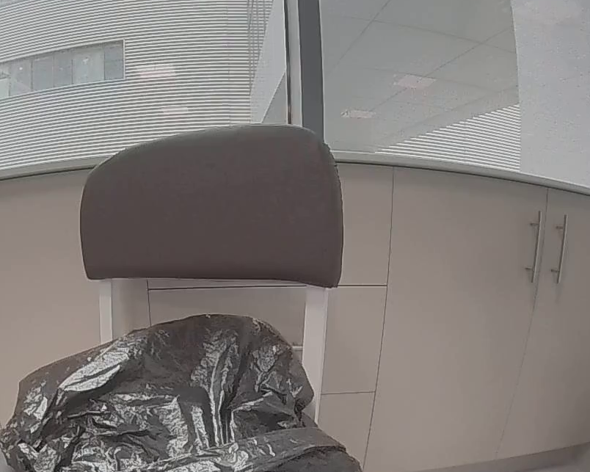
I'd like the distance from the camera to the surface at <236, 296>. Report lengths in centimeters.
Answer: approx. 67.7 centimeters
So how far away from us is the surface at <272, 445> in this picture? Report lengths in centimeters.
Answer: approx. 27.5 centimeters
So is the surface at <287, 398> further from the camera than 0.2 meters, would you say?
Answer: yes
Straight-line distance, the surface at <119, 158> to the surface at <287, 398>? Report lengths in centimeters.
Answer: approx. 41.2 centimeters
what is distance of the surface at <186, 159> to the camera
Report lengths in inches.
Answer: approx. 19.7 inches
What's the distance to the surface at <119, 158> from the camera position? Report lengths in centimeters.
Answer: approx. 53.2 centimeters
